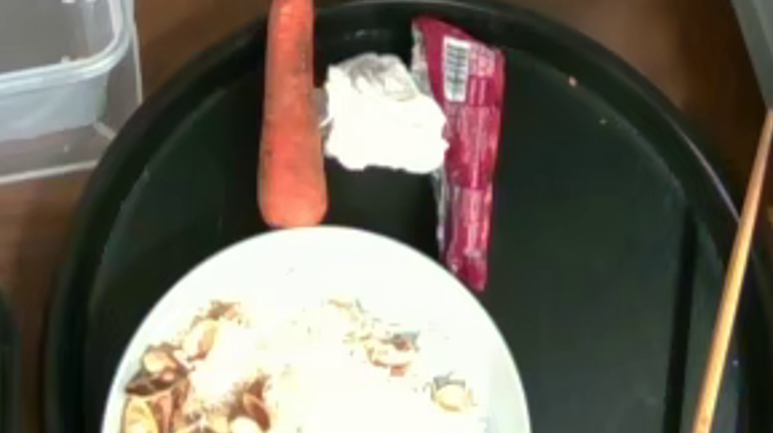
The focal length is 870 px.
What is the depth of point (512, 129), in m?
0.457
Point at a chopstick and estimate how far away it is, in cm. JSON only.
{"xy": [766, 145], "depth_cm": 48.2}
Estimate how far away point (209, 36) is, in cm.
43.1
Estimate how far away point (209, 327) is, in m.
0.372
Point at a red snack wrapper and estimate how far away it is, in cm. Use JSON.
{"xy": [456, 65], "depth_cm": 44.7}
